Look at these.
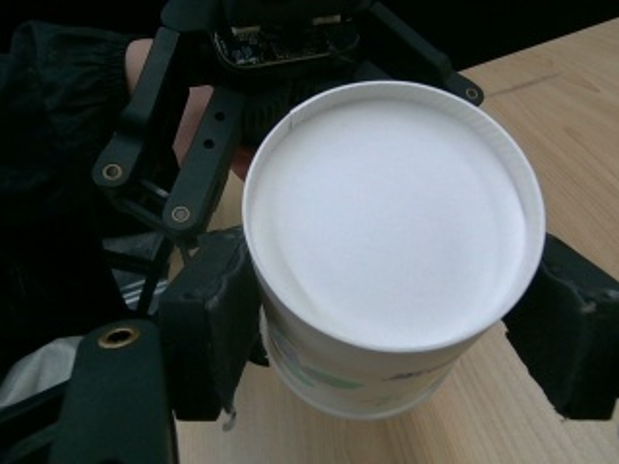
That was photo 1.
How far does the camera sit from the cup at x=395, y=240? ~3.2 inches
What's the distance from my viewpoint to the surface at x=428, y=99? ~3.5 inches
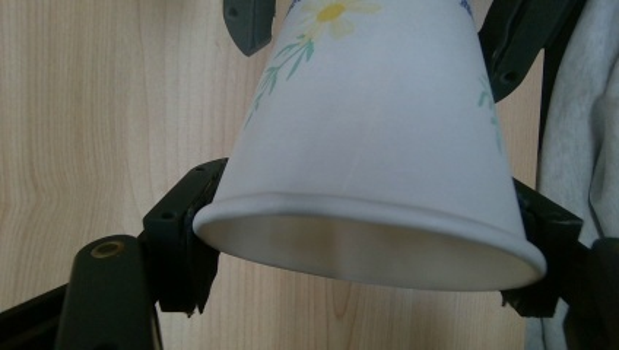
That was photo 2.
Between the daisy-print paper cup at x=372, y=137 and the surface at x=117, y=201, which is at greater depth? the surface at x=117, y=201
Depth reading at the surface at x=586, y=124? ~8.0 inches
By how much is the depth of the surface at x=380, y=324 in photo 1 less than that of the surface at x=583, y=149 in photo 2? 5.1 inches
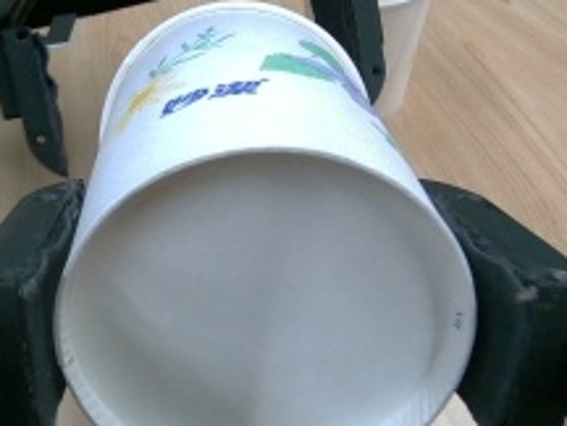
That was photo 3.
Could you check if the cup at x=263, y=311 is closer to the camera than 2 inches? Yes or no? no
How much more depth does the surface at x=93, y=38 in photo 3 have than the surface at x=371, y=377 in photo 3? ~14.1 inches
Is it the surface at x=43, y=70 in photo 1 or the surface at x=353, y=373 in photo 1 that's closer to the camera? the surface at x=353, y=373 in photo 1
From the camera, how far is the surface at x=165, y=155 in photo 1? ~5.8 inches
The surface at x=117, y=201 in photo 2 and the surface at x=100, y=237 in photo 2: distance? ~0.9 inches
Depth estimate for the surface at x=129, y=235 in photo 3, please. ~2.6 inches
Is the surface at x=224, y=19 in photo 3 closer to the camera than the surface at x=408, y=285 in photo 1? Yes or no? no
